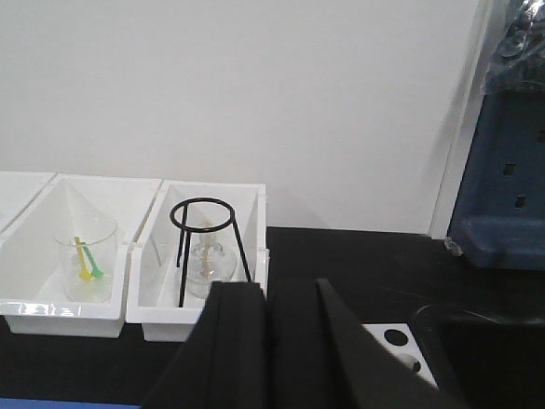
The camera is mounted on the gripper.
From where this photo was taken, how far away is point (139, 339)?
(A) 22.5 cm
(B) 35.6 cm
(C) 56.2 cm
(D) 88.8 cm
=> C
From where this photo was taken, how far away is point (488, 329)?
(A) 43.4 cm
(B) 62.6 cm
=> B
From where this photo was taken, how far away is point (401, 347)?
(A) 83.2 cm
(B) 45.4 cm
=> B
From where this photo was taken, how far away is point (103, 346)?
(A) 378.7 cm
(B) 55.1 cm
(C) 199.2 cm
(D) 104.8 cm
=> B
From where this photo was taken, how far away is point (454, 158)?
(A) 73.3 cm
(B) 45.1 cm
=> A
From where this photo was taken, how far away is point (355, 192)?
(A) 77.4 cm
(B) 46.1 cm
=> A
